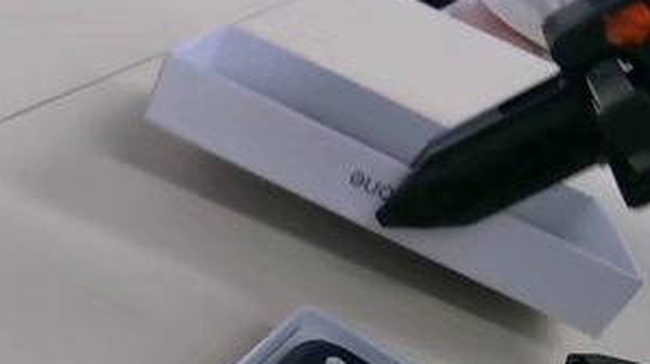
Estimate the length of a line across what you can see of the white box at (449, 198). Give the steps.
Real size: about 17.1 cm
Edges: (166, 62), (638, 289)
Size in pixels = sqrt((638 - 166)^2 + (289 - 62)^2) = 524 px
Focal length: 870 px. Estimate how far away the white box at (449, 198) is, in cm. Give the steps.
Distance = focal length * real size / size in pixels = 870 * 17.1 / 524 = 28.4 cm
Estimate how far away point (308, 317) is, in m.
0.249
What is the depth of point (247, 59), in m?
0.359
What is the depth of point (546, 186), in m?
0.268
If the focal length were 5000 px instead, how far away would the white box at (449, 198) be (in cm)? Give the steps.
Distance = focal length * real size / size in pixels = 5000 * 17.1 / 524 = 163.2 cm
